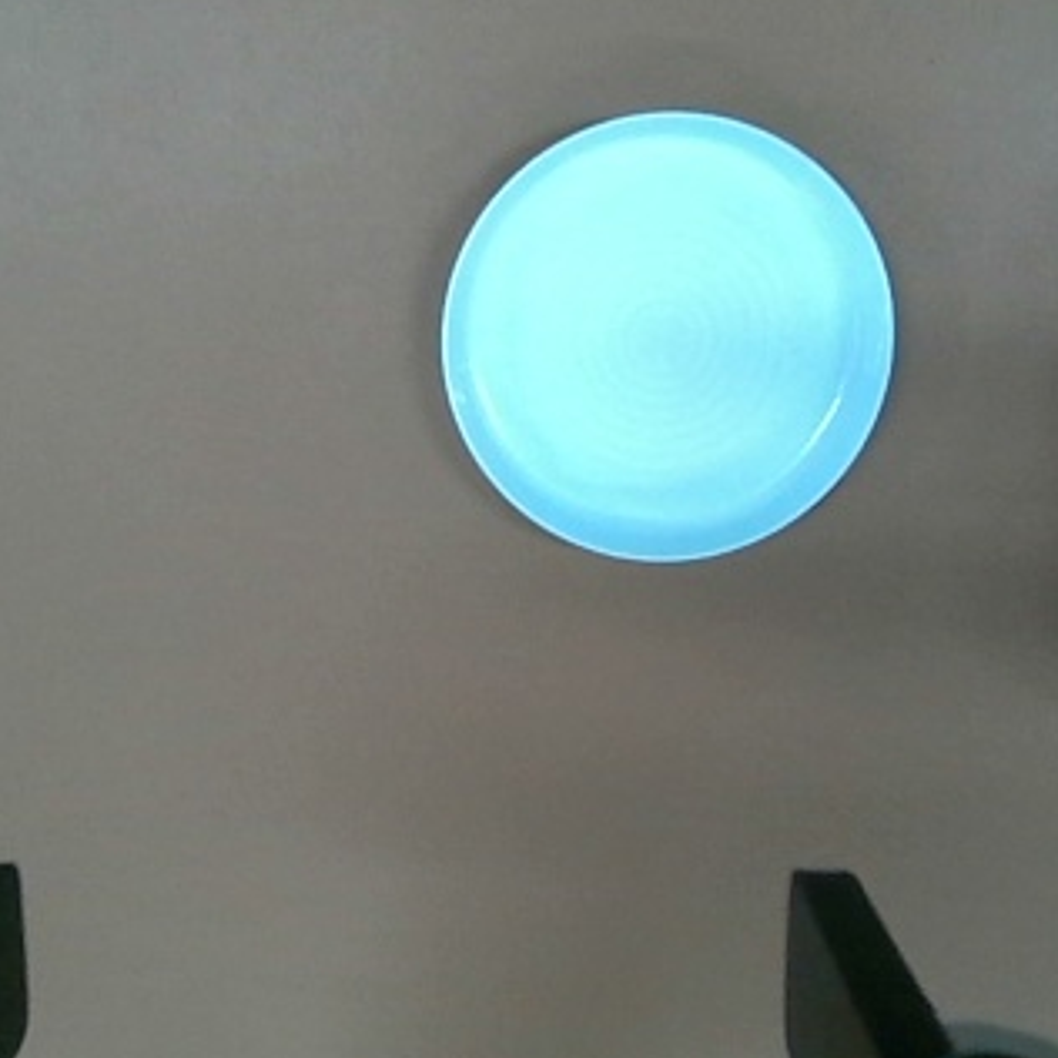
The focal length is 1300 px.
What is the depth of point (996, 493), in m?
0.563
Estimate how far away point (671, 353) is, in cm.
55.0
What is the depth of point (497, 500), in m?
0.568
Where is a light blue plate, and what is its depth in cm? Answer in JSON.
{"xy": [671, 289], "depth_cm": 54.5}
